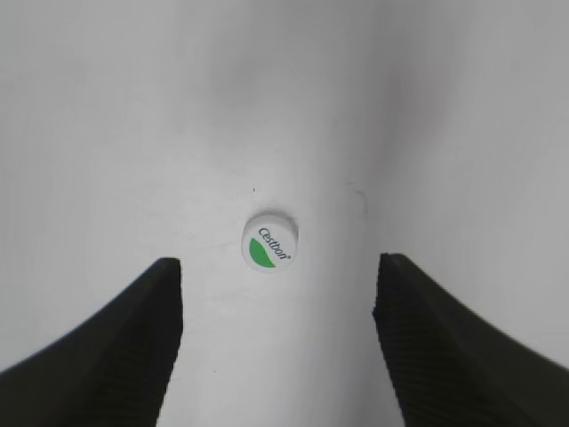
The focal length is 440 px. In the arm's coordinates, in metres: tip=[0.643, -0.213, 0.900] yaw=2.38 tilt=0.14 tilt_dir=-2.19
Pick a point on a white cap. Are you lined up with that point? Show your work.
White cap: pixel (269, 242)
Where the gripper would land: (282, 182)
Error right in the picture ~ -0.006 m
Error up in the picture ~ -0.028 m
Picture right, in the arm's axes = (cos(yaw), sin(yaw)) = (cos(2.38), sin(2.38)) = (-0.724, 0.690)
Picture up, in the arm's axes = (-sin(yaw), cos(yaw)) = (-0.690, -0.724)
Move = error right * picture right + error up * picture up = -0.006 * (-0.724, 0.690) + (-0.028) * (-0.690, -0.724) = (0.024, 0.016) m
New position = tip + move = (0.643, -0.213) + (0.024, 0.016) = (0.667, -0.197) m
Length of the move = sqrt(0.024**2 + 0.016**2) = 0.029 m
Lined up (within 0.02 m)? 0.029 >= 0.02, so no
